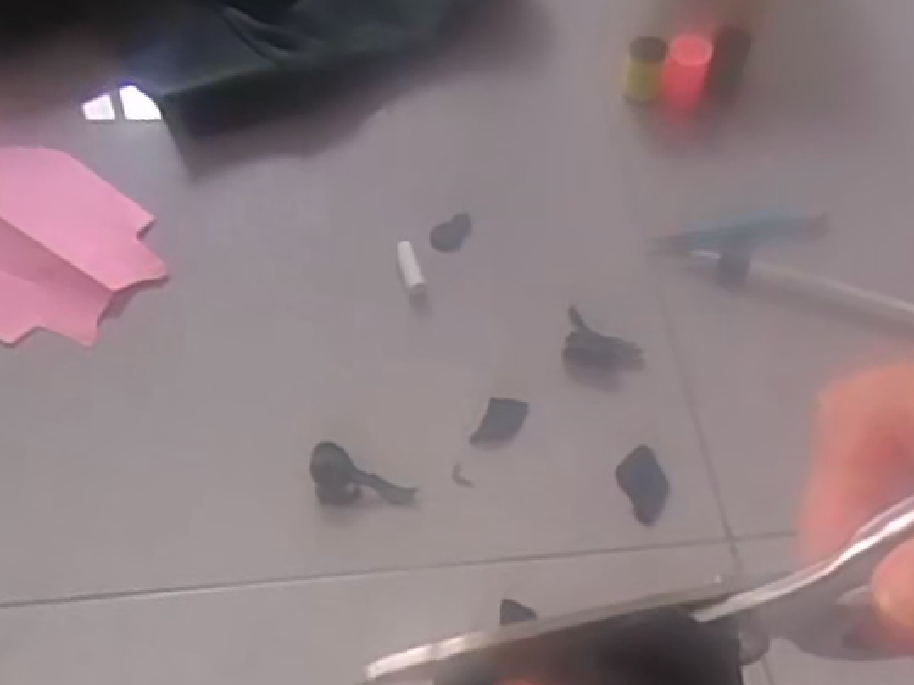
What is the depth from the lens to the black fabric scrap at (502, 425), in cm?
49.7
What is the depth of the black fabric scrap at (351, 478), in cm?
47.8
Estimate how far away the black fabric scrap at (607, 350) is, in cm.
51.8
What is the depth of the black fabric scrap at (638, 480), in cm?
48.1
